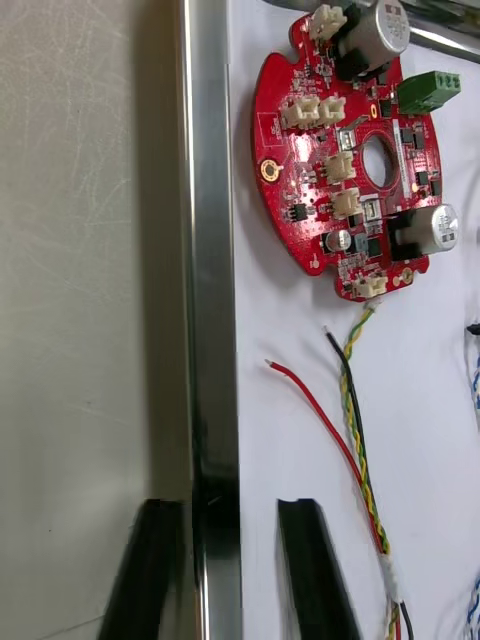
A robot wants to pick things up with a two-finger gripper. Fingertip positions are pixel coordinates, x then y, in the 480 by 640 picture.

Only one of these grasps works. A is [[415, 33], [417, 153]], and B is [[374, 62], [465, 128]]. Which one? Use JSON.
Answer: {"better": "A", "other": "blocked"}

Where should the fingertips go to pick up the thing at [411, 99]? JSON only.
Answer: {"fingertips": [[420, 52], [420, 139]]}

